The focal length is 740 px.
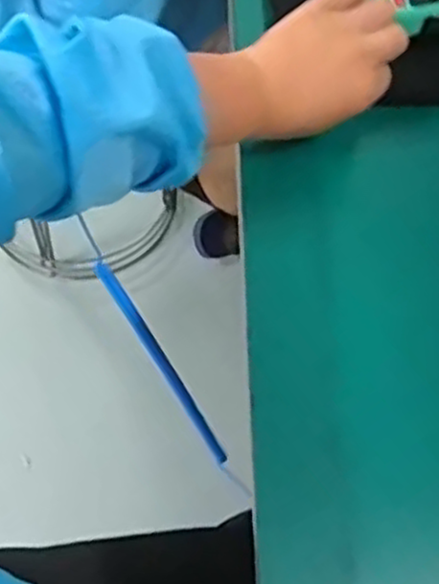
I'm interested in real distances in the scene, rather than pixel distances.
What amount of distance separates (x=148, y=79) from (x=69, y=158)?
5.8 centimetres

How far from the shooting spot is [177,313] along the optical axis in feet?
4.42

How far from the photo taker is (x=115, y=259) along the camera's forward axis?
1363 mm

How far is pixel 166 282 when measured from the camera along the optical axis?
4.443 ft

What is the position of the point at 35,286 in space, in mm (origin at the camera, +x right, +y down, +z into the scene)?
(-330, -10, 1309)

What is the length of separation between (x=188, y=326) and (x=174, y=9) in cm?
69.3

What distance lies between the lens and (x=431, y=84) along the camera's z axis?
0.55 metres

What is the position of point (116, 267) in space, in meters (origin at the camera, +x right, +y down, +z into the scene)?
(-0.193, -0.046, 1.364)

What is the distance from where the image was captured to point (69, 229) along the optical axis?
1.28m

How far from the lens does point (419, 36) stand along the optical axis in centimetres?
53.3

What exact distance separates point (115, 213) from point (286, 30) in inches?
36.07

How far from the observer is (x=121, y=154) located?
402mm

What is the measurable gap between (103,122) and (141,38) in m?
0.05

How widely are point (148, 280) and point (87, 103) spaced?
99.0cm

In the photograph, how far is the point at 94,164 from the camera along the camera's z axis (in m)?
0.39

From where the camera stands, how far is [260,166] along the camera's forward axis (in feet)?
1.76

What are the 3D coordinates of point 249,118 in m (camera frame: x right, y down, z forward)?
(0.018, -0.109, 0.470)
